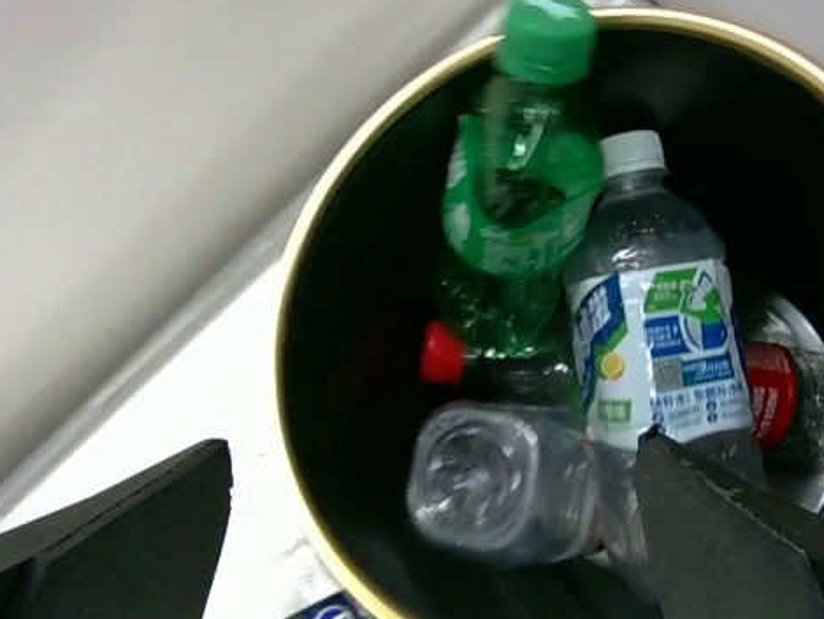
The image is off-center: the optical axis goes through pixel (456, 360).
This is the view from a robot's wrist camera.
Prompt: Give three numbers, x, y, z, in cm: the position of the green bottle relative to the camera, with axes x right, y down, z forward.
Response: (2.5, -7.0, 24.5)

